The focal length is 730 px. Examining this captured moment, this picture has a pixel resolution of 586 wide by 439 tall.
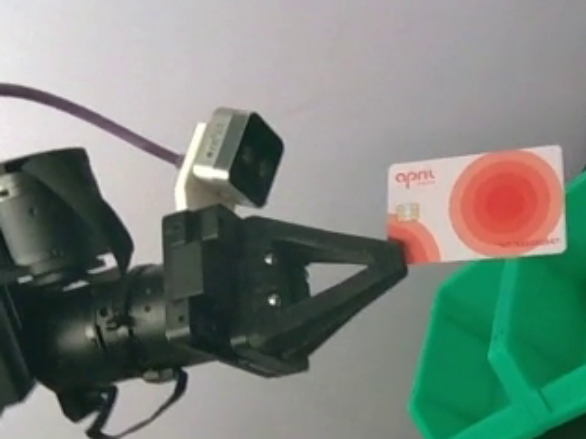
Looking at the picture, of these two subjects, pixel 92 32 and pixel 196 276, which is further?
pixel 92 32

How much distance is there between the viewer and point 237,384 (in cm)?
73.1

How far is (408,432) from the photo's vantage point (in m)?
0.761

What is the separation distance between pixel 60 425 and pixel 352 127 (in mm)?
406

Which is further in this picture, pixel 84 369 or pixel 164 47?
pixel 164 47

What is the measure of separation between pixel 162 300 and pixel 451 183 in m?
0.152

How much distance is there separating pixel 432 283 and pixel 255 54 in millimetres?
291

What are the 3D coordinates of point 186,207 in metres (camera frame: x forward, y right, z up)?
(0.383, -0.053, 0.005)

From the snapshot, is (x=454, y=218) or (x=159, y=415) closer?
(x=454, y=218)

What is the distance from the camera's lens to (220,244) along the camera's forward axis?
346mm

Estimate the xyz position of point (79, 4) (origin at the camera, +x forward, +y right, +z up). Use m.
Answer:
(0.715, -0.190, 0.191)

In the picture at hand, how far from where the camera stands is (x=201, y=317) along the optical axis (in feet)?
1.096

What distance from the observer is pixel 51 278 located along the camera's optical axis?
388mm

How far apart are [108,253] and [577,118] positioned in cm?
58.9

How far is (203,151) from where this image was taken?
0.386 m

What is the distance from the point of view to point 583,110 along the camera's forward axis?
2.625 feet

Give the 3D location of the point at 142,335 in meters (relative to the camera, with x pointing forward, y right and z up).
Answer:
(0.371, -0.074, -0.059)

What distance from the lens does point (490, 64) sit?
781 millimetres

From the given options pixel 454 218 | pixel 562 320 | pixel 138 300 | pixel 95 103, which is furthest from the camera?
pixel 95 103

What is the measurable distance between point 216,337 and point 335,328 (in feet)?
0.189

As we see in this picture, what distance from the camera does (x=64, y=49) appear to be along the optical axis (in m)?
0.713

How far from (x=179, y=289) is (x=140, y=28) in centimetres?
44.7

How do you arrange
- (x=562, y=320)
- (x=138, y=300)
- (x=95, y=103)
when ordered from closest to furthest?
(x=138, y=300), (x=562, y=320), (x=95, y=103)
